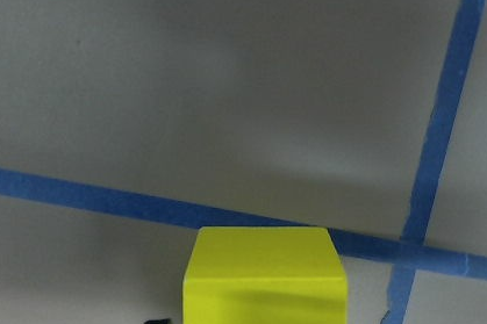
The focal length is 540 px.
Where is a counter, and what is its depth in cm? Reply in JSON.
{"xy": [93, 30], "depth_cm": 19.4}
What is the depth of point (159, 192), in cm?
20.3
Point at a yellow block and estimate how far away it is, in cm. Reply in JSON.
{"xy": [264, 319], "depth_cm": 15.9}
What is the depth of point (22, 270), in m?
0.20
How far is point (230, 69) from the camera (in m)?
0.20
